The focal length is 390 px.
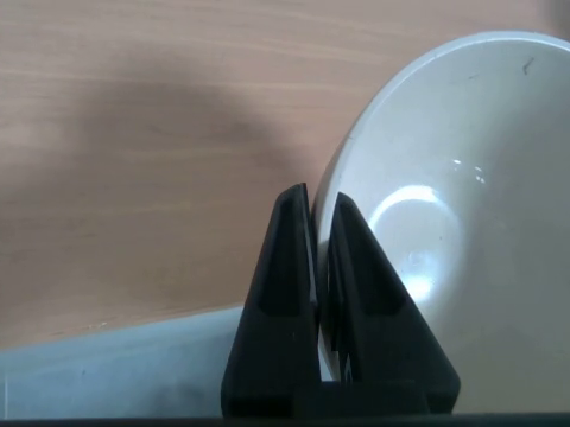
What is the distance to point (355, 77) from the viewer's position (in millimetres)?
286

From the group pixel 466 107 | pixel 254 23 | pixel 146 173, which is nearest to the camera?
pixel 466 107

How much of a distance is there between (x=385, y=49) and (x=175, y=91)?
0.187 metres

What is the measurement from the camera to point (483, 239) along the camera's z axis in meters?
0.173

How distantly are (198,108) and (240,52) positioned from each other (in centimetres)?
5.9

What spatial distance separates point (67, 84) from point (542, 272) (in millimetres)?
239

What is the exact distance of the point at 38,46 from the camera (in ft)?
0.653

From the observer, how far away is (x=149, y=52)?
0.736 ft

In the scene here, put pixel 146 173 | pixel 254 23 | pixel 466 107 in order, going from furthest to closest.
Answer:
pixel 254 23 → pixel 146 173 → pixel 466 107

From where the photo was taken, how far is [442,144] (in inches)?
6.26

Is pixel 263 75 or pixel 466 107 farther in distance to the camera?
pixel 263 75

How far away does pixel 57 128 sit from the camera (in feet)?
0.605

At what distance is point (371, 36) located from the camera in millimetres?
320

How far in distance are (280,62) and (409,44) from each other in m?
0.140

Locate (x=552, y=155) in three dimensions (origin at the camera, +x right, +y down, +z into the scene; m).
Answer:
(0.108, -0.023, 0.155)

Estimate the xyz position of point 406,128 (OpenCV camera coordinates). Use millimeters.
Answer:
(46, -32, 147)

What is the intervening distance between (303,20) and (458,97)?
189 millimetres

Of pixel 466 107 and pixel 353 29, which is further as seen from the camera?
pixel 353 29

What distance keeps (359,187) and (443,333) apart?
0.248 feet

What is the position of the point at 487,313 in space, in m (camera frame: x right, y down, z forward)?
(0.088, 0.043, 0.166)

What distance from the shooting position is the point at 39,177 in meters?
0.174

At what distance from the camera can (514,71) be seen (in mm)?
134
